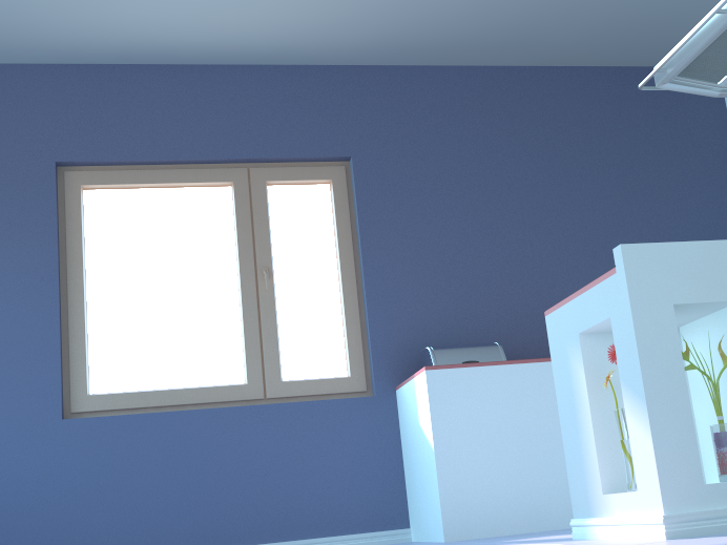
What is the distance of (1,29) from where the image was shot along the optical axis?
4.40m

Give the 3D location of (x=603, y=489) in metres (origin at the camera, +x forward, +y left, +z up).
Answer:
(2.74, -0.72, -0.65)

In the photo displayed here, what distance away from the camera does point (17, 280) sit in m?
4.42

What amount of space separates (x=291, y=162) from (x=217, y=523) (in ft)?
6.12

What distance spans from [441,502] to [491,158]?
200 cm

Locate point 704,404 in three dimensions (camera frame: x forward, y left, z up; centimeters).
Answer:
(280, -104, -40)

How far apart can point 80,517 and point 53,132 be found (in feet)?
6.11

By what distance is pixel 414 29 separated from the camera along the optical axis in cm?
474

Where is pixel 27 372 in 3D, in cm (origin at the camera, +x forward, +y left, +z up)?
(432, 155, -46)

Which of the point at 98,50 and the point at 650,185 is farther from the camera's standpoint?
the point at 650,185

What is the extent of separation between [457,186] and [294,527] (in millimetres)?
1953

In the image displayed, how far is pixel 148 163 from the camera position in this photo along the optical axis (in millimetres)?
4739

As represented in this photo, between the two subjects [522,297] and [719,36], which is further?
[522,297]

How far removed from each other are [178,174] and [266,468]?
154 cm

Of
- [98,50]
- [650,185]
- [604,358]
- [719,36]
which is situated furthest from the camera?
[650,185]

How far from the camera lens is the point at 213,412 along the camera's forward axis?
4417mm

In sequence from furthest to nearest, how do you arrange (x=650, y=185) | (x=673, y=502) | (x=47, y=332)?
(x=650, y=185)
(x=47, y=332)
(x=673, y=502)

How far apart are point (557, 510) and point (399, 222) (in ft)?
5.55

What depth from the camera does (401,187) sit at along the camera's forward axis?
4906 millimetres

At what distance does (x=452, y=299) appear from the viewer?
15.7ft

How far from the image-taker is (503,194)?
500 centimetres

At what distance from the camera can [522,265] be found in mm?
4912

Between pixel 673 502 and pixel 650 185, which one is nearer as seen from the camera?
pixel 673 502
